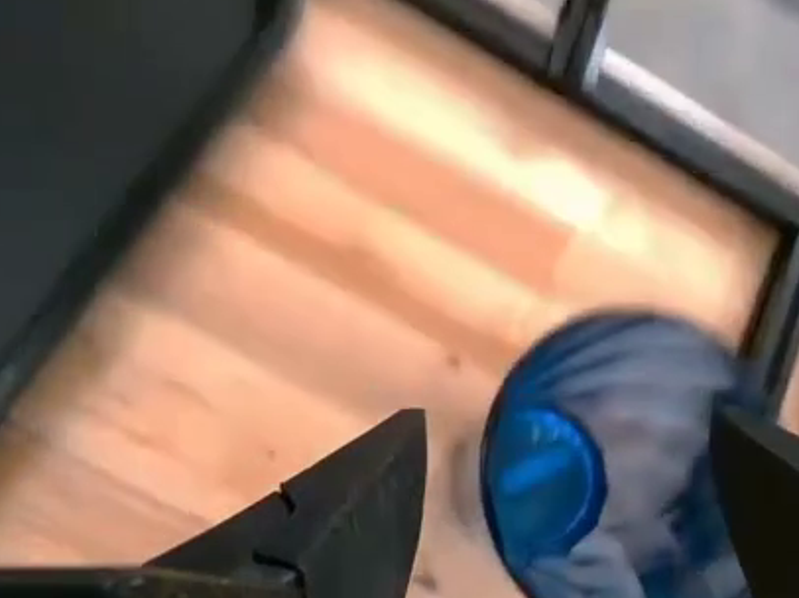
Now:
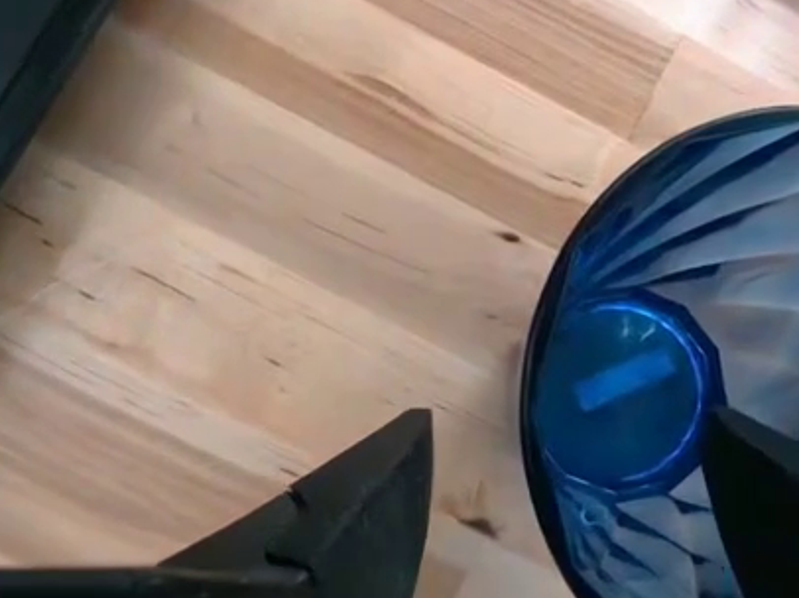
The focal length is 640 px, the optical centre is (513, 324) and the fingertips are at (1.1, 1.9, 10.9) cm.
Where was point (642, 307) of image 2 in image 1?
[553, 417]
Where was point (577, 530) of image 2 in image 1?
[519, 568]
